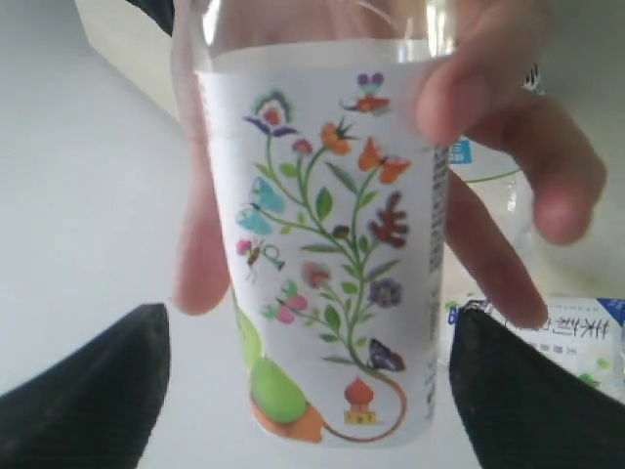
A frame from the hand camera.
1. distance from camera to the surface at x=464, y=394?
About 11.1 centimetres.
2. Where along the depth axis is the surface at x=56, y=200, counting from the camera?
53.1 centimetres from the camera.
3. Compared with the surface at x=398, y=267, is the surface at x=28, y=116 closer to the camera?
No.
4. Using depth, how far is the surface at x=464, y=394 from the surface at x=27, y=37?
It's about 75.1 centimetres.
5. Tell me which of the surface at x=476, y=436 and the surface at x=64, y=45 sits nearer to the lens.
Looks like the surface at x=476, y=436.
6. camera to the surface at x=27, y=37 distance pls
Maybe 66.4 centimetres.
